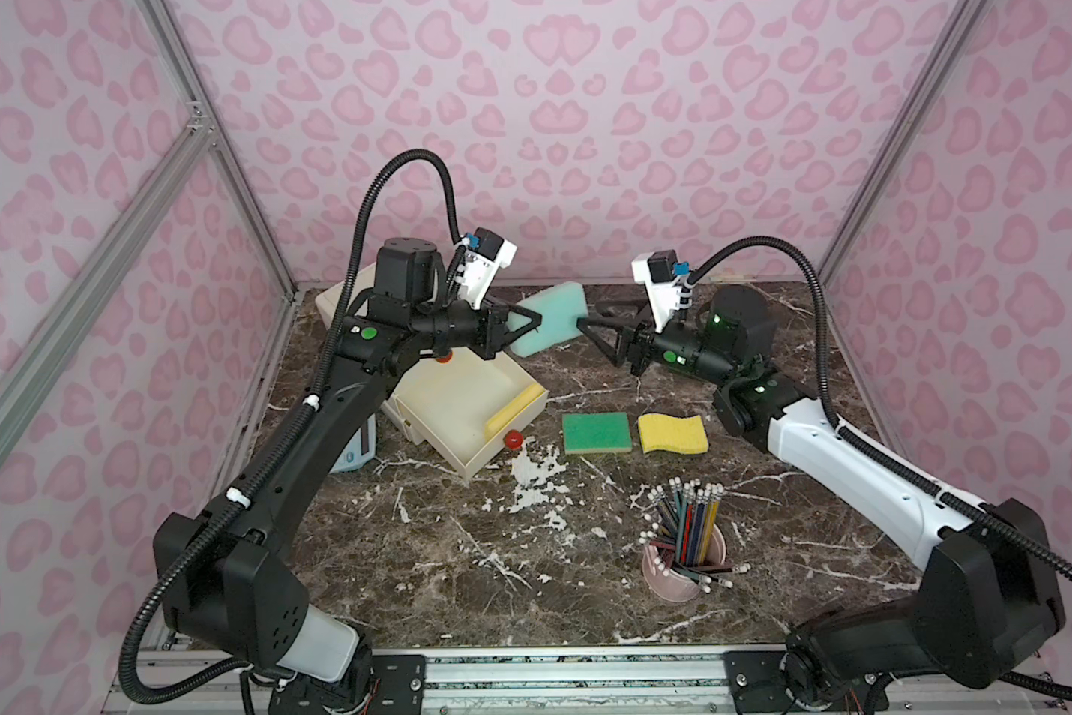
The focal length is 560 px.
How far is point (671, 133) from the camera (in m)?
1.01
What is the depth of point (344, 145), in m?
1.02
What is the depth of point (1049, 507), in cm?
75.9
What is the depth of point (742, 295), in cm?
61.6
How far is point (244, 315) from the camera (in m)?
1.12
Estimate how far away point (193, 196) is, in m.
0.95
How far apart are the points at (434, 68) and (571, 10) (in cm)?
23.9
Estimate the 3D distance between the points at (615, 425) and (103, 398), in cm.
76.9
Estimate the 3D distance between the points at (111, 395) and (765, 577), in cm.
97.2
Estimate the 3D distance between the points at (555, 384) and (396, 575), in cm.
42.9
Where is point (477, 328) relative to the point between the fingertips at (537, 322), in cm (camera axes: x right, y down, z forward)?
-7.2, 0.8, -7.3
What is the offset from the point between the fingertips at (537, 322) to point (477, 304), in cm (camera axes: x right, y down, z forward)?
-7.3, -2.0, -7.7
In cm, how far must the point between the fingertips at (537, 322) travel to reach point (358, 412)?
28.6
